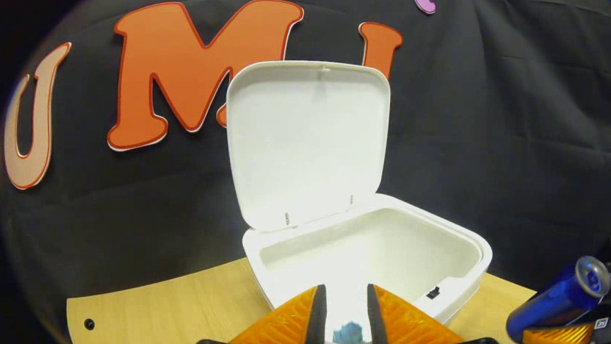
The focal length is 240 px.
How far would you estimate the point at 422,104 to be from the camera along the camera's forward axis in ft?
2.207

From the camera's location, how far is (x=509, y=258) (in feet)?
1.767

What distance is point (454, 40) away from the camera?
1.886 feet

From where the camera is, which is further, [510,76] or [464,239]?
[510,76]

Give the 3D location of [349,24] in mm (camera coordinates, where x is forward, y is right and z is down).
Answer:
(452, 84, -402)

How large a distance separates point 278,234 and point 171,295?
1.382ft

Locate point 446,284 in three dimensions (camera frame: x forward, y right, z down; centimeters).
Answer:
(14.4, 11.0, 10.3)

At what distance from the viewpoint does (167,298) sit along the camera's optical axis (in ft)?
1.356

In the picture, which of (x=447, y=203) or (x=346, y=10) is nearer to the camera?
(x=346, y=10)

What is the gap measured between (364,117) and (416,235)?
0.596ft

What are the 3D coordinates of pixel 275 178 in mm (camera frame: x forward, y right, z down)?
(262, -34, 8)

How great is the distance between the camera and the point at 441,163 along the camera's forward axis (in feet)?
2.282

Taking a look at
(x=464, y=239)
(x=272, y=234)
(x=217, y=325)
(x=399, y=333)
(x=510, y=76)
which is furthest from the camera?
(x=510, y=76)

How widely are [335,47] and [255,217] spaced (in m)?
0.450

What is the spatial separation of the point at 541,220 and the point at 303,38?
0.900m

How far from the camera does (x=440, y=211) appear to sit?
0.735 m

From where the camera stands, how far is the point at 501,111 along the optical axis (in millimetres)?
557

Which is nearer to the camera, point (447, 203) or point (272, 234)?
point (272, 234)

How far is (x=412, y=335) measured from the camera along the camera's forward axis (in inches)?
2.82

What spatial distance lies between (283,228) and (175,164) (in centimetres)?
28.4

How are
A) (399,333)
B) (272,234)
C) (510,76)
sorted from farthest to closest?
(510,76), (272,234), (399,333)

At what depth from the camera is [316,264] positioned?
287mm

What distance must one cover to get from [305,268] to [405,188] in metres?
0.622
